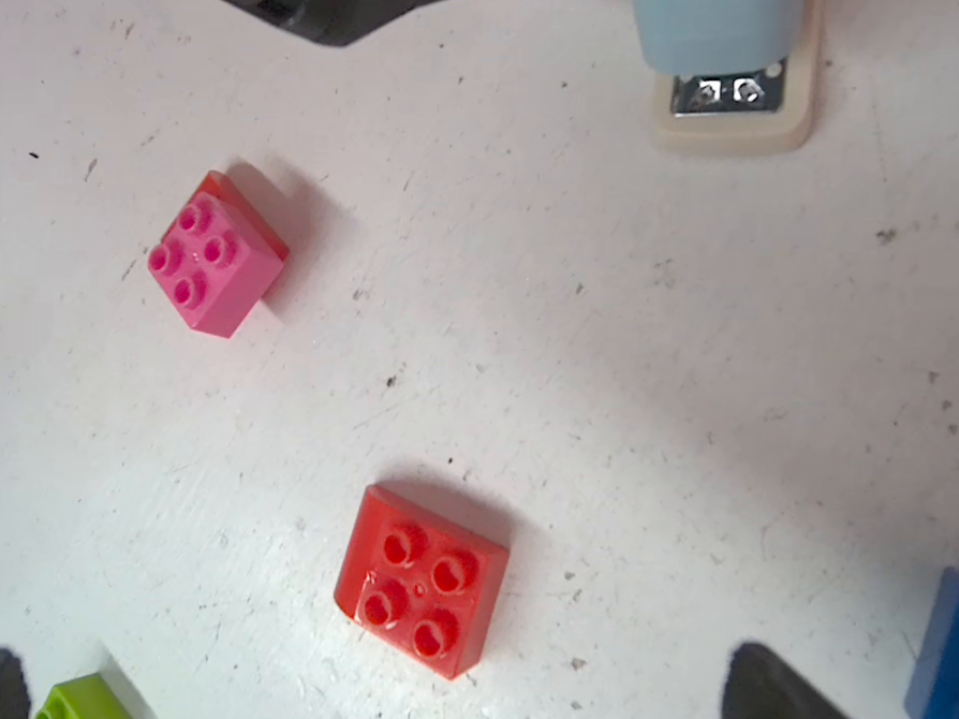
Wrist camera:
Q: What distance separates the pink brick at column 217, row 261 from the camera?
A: About 24.2 cm.
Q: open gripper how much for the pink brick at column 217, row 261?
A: About 3.8 cm.
